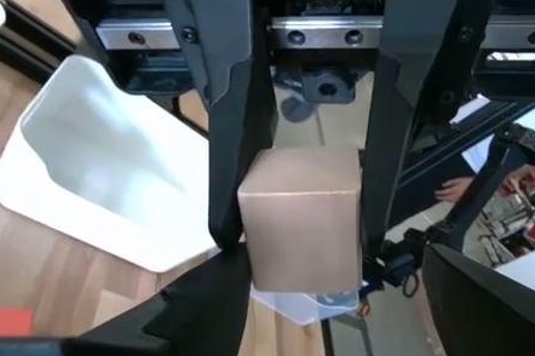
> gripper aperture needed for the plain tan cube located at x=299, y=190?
0.029 meters
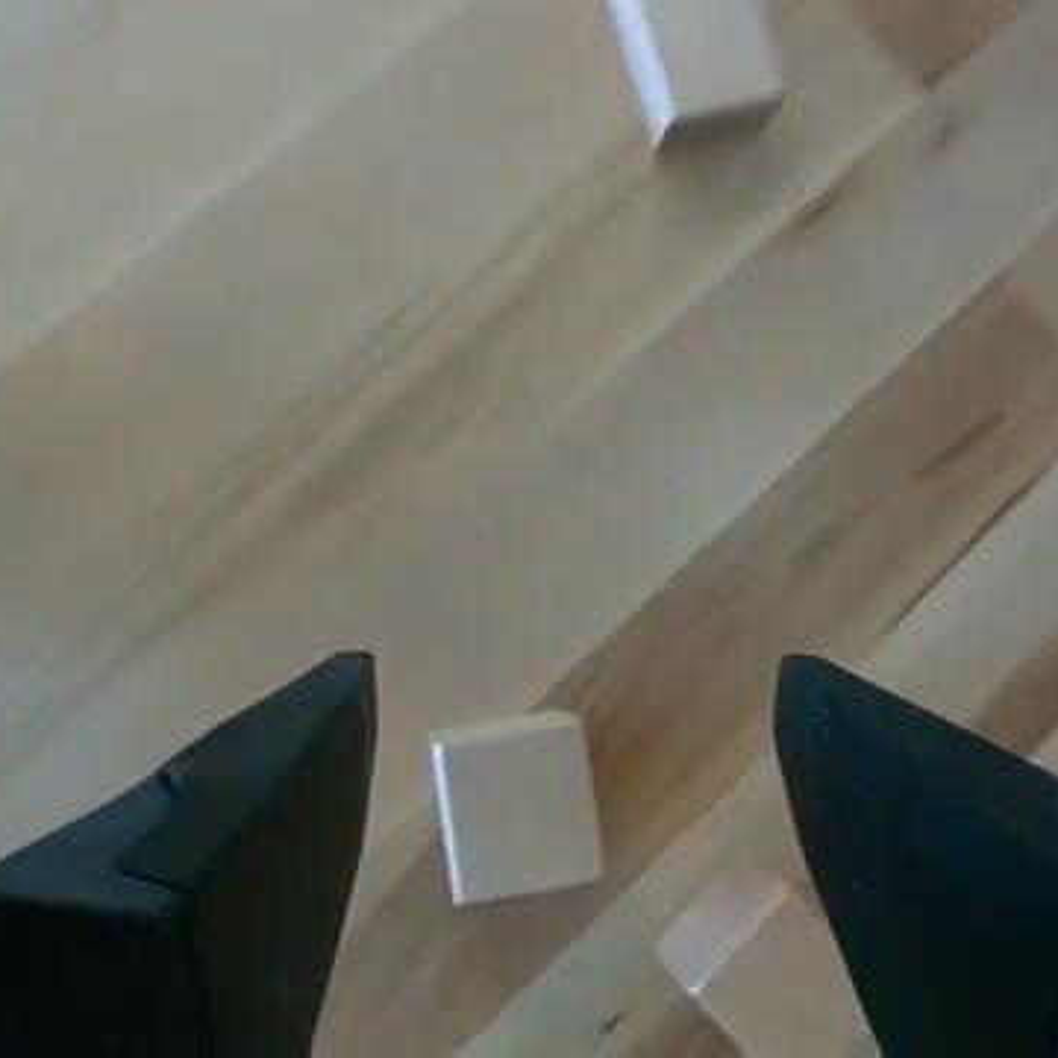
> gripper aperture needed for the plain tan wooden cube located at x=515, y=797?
0.033 meters
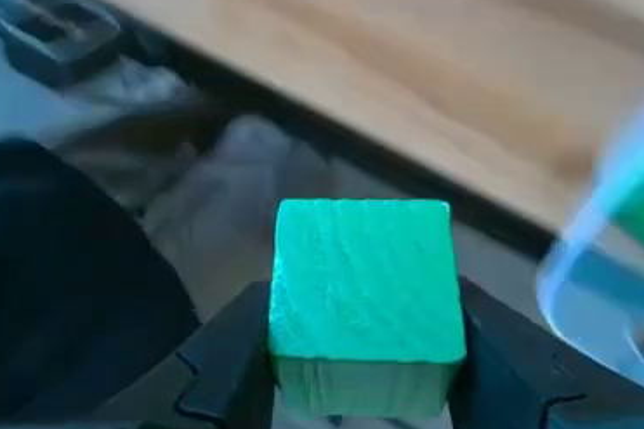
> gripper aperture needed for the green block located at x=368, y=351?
0.030 meters
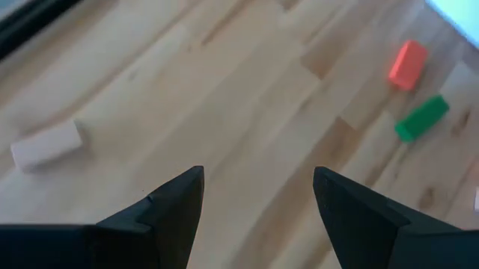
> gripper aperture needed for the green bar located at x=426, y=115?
0.030 meters
